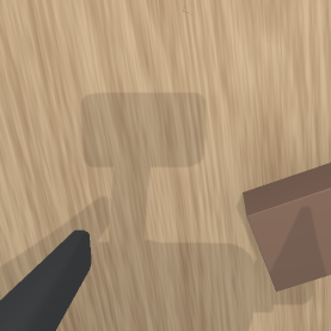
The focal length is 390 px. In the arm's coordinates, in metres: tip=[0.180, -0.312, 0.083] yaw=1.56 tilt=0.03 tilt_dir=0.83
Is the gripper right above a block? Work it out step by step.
Block: pixel (317, 220)
Where the gripper would land: (216, 165)
Offset right in the picture ≈ 0.044 m
Offset up in the picture ≈ -0.016 m
Picture right, in the arm's axes = (cos(yaw), sin(yaw)) = (cos(1.56), sin(1.56)) = (0.011, 1.000)
Picture up, in the arm's axes = (-sin(yaw), cos(yaw)) = (-1.000, 0.011)
Move = offset right * picture right + offset up * picture up = 0.044 * (0.011, 1.000) + (-0.016) * (-1.000, 0.011) = (0.016, 0.044) m
Target = tip + move = (0.180, -0.312) + (0.016, 0.044) = (0.196, -0.268) m
Distance to move = sqrt(0.016^2 + 0.044^2) = 0.047 m
Lined up (within 0.02 m)? 0.047 >= 0.02, so no
